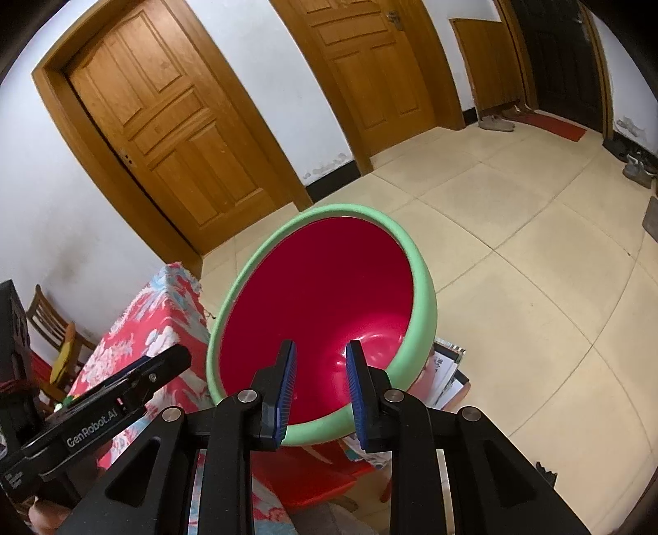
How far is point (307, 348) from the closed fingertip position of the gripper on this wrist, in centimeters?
29.4

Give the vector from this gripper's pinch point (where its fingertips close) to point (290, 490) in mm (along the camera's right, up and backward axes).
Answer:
(-33, -162, -51)

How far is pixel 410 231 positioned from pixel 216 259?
4.057ft

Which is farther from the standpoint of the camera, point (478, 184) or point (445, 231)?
point (478, 184)

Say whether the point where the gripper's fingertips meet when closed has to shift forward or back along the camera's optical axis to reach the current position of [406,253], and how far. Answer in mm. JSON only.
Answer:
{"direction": "forward", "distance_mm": 69}

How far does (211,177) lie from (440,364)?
62.62 inches

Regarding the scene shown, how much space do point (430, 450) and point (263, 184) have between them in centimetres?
168.0

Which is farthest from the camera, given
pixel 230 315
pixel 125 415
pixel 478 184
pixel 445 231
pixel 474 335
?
pixel 478 184

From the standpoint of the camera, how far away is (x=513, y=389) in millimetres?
479

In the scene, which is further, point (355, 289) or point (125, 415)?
point (355, 289)

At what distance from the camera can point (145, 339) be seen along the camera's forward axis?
0.28 meters

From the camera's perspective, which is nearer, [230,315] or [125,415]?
[125,415]

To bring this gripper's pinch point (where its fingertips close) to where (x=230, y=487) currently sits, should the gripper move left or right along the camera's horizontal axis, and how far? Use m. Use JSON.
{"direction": "left", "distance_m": 0.023}

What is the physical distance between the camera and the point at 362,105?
137.7 centimetres

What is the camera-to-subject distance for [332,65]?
3.766 feet

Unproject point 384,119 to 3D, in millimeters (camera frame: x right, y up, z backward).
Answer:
(428, 1125, -1477)

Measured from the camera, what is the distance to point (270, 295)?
0.34 meters

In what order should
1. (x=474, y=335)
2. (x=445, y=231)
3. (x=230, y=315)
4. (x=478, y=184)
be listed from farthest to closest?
(x=478, y=184) → (x=445, y=231) → (x=474, y=335) → (x=230, y=315)

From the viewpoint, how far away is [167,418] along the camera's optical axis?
6.2 cm

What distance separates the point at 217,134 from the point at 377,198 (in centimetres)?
102.2

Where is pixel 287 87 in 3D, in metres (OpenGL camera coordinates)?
(-0.184, 1.007, -1.029)

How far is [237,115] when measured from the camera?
1.20 meters

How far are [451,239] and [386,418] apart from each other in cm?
97.0

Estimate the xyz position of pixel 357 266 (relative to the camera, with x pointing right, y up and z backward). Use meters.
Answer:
(0.046, 0.021, -0.336)

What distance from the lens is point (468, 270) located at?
2.529 ft

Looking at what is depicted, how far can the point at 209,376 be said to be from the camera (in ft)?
0.75

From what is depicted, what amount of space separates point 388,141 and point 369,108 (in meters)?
0.29
